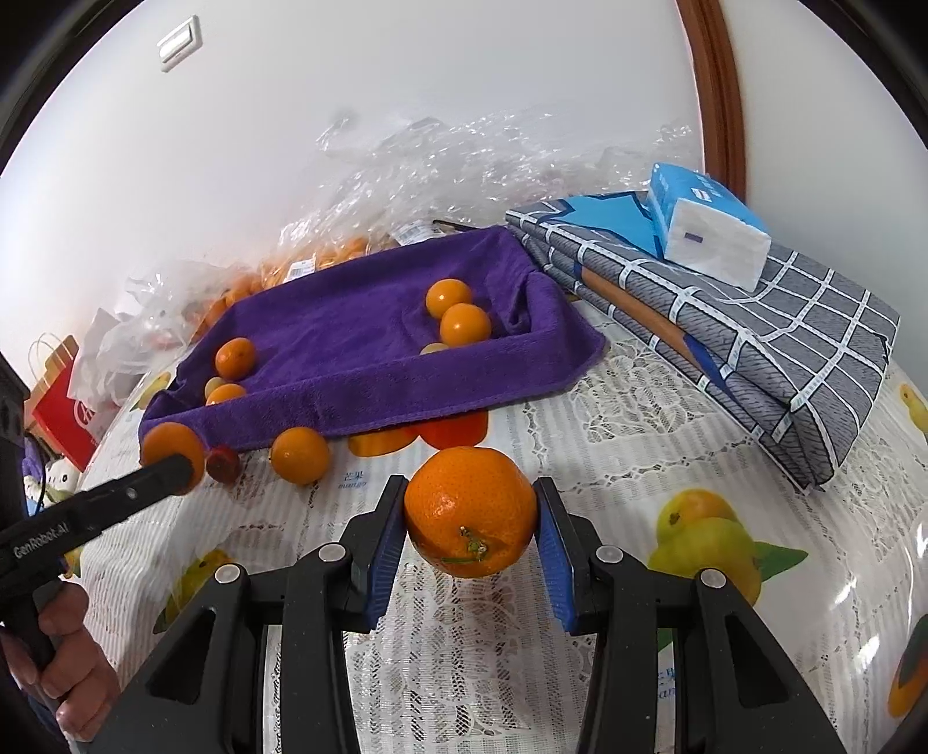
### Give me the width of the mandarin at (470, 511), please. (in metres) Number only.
0.039

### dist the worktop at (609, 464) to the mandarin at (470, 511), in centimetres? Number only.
8.8

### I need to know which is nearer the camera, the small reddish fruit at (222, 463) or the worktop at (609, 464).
worktop

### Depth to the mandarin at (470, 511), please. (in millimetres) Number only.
92

